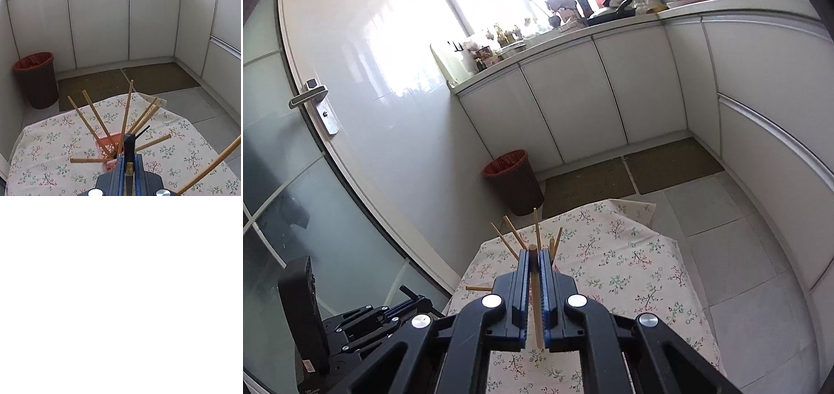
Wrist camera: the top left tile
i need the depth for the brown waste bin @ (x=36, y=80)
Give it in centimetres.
Its depth is about 92.4 cm.

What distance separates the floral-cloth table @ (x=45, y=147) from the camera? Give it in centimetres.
49.5 cm or so.

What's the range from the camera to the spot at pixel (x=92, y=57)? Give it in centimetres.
The camera is 126.2 cm from the spot at pixel (x=92, y=57).

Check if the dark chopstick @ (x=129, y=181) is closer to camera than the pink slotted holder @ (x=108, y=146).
yep

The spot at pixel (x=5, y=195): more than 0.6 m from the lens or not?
nope

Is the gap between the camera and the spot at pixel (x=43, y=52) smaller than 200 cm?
yep

